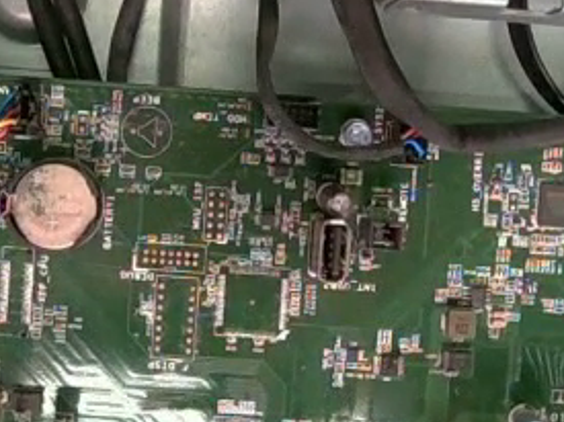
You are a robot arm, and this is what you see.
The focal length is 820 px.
Prompt: Estimate depth: the spot at pixel <275, 123>.
Response: The spot at pixel <275, 123> sits about 19 cm away.

Prompt: Depth reading at the spot at pixel <173, 293>?
Response: It's roughly 20 cm from the lens.

Prompt: For this image, is the spot at pixel <37, 396> less than 8 cm away from the camera? True or false?
Response: False

Prompt: Camera distance of the spot at pixel <64, 148>?
Response: 19 cm or so.

Prompt: How far is the spot at pixel <460, 140> from the spot at pixel <37, 396>?
Response: Around 12 cm.

Prompt: Tell me how far into the scene the spot at pixel <460, 140> sits, measured from the camera.
Response: The depth is 18 cm.

Prompt: camera to the spot at pixel <54, 68> distance pls
Response: Somewhere near 20 cm.

